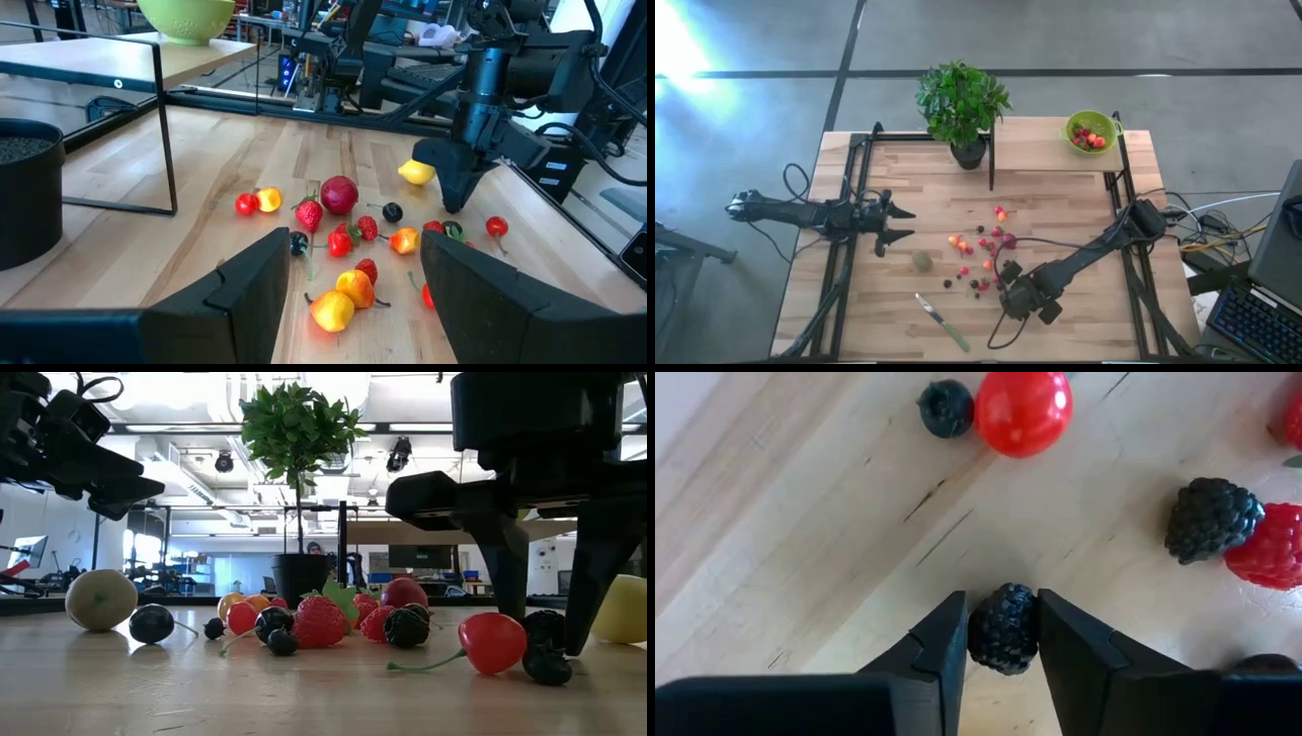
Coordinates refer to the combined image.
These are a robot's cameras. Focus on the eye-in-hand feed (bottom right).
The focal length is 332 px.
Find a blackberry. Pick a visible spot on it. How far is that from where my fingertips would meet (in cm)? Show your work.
Where the fingertips would meet: at (1008, 609), depth ≈ 10.9 cm
Blackberry: at (1003, 628), depth ≈ 9.8 cm
Forward = object depth - fingertip depth = 9.8 - 10.9 = -1.1 cm
Right of the fingertips ≈ -0.2 cm
Down from the fingertips ≈ 0.4 cm
Distance = √(forward² + right² + down²) = √((-1.1)² + (-0.2)² + 0.4²) = 1.2 cm
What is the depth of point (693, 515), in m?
0.10
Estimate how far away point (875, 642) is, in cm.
11.1
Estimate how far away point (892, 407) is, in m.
0.09
